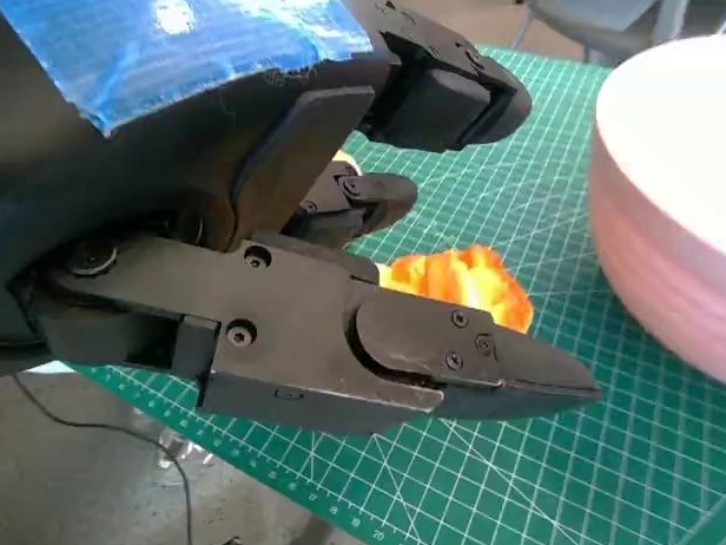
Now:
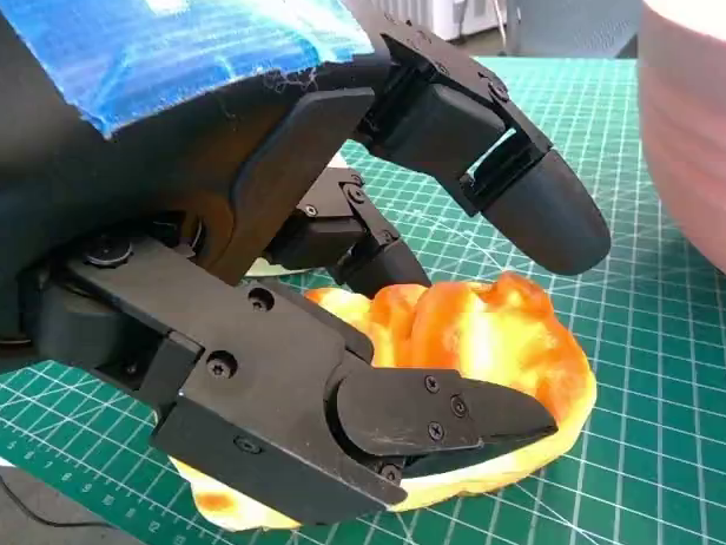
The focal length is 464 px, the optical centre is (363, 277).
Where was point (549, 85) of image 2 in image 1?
[545, 92]
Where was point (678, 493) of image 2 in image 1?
[558, 448]
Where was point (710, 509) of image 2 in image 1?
[575, 458]
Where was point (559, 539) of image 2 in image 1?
[479, 469]
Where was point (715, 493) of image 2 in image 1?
[581, 449]
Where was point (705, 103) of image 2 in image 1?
[613, 205]
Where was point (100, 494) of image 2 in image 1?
[180, 418]
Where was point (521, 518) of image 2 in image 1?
[458, 455]
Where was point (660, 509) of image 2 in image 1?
[545, 456]
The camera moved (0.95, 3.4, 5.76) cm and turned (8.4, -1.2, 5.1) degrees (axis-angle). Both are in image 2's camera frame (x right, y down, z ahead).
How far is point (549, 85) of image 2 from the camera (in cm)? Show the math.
Match in image 1: (545, 92)
Lens distortion: small
Without the rotation = (545, 92) rotated by (-8.4, 1.2, -5.1) degrees = (534, 151)
Shift in y = 151 - 85 = 66 px
Pixels from centre = 151 - 277 = -126 px
Depth = (focal length * move down - pixels from centre * move ahead) / shift = (464 * 3.4 - (-126) * 5.76) / 66 = (1577.6 - (-725.76)) / 66 = 2303.36 / 66 = 34.9 cm
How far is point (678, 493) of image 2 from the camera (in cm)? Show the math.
Match in image 1: (558, 448)
Lens distortion: small
Without the rotation = (558, 448) rotated by (-8.4, 1.2, -5.1) degrees = (602, 512)
Shift in x = 602 - 678 = -76 px
Pixels from centre = 602 - 363 = 239 px
Depth = (focal length * move right - pixels from centre * move ahead) / shift = (464 * 0.95 - 239 * 5.76) / (-76) = (440.8 - 1376.64) / (-76) = -935.84 / (-76) = 12.3 cm
